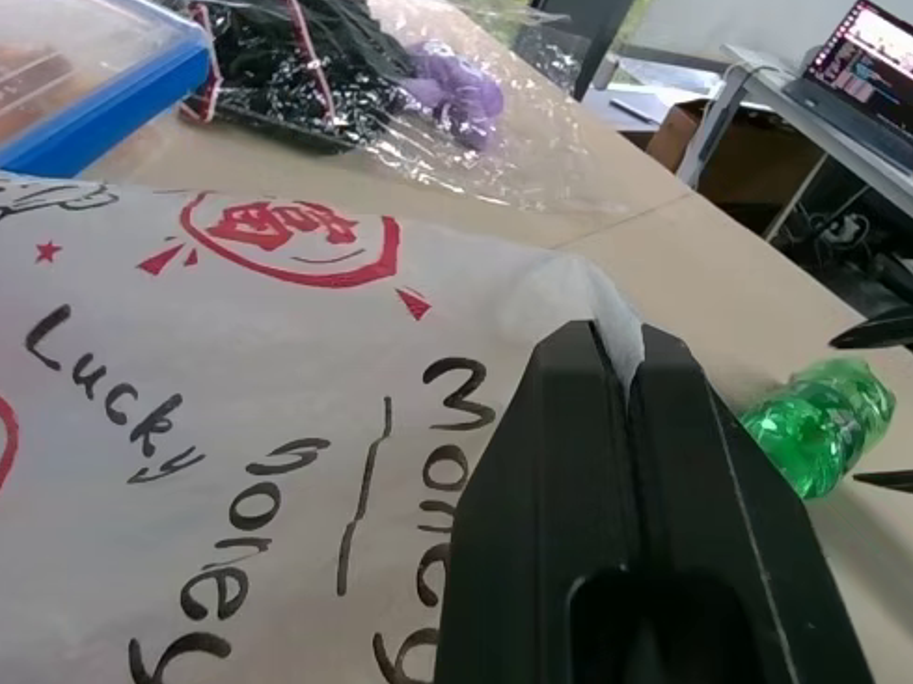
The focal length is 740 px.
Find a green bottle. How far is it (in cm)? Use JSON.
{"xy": [820, 420], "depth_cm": 34.6}
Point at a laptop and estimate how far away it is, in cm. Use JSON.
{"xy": [884, 82], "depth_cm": 136.9}
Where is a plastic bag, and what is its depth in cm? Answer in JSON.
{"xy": [349, 51], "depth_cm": 43.2}
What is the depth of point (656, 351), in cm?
8.6
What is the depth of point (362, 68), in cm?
43.3
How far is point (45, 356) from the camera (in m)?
0.119
